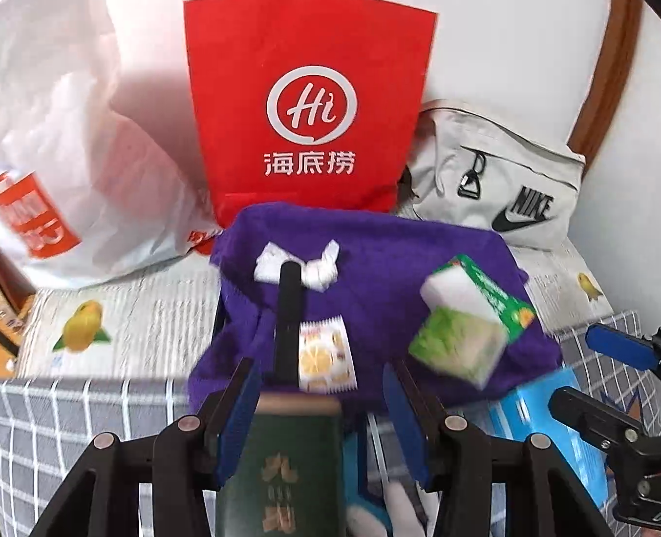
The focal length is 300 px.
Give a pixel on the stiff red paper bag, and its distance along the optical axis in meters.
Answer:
(310, 112), 0.259 meters

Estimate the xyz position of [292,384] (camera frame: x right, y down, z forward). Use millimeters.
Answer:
(-31, 94, 230)

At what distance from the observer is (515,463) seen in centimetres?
5.8

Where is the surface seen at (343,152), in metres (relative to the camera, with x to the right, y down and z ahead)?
(0.014, -0.123, 0.300)

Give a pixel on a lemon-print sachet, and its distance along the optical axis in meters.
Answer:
(327,356), 0.248 meters

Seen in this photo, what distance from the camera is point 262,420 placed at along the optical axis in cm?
16.4

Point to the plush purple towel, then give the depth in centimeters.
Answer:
[376, 263], 33.7 centimeters

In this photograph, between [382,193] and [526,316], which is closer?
[526,316]

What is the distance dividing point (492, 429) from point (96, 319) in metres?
0.42

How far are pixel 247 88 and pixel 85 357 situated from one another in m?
0.31

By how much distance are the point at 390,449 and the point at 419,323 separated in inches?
5.07

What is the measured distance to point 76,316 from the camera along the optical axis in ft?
0.80

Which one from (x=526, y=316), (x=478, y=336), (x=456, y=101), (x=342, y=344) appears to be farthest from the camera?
(x=456, y=101)

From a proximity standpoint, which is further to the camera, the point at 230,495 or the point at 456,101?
the point at 456,101

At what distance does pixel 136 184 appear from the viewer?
0.739 ft

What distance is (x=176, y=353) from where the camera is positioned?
0.803 ft

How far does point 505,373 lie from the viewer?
0.25 m

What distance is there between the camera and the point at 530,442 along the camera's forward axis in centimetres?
6.0

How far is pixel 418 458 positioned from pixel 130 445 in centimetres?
8.3

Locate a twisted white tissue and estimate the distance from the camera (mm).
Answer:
(322,270), 293 mm

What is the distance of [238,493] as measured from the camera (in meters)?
0.13
